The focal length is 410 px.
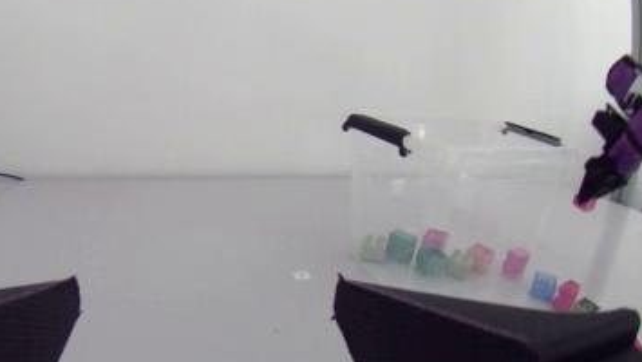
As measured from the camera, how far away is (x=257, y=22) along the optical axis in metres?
0.726

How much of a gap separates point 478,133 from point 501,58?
0.449 meters

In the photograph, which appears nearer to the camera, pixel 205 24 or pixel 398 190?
pixel 398 190

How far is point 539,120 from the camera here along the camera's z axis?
102.7cm

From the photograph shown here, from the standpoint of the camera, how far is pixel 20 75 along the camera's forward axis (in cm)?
60.6

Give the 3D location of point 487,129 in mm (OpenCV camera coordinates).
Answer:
(265, -78, 605)

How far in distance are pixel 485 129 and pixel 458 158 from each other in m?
0.290

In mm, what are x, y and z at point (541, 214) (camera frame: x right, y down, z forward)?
(290, 41, 476)

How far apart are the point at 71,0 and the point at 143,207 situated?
0.415m

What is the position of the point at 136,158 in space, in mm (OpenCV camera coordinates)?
(-354, -45, 733)

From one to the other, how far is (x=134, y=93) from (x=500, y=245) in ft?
2.148

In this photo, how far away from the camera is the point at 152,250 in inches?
18.85

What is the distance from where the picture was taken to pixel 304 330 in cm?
37.3

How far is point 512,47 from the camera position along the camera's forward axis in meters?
0.927

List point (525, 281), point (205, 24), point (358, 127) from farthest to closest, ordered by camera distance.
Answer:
point (205, 24)
point (525, 281)
point (358, 127)

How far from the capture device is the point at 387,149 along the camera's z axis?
17.08 inches

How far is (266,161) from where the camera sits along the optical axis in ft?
2.688

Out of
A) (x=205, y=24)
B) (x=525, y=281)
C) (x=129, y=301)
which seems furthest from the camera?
(x=205, y=24)

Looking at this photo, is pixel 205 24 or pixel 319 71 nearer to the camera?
pixel 205 24

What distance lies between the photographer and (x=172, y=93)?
0.717 metres

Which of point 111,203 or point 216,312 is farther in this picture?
point 111,203

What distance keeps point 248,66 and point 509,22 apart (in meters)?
0.664

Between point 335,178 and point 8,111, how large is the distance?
2.235 feet
